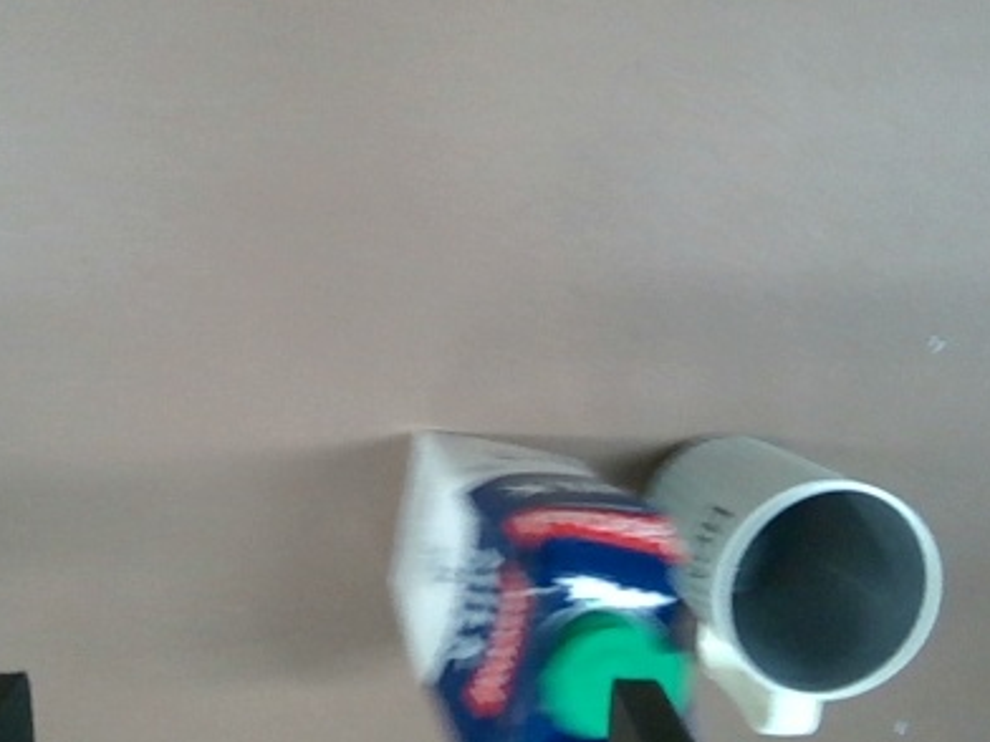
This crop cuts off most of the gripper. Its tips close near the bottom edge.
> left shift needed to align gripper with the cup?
no
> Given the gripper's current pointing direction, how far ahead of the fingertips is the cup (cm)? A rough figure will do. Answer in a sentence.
Looking down the gripper's axis, the fingertips are behind the cup by 25 cm.
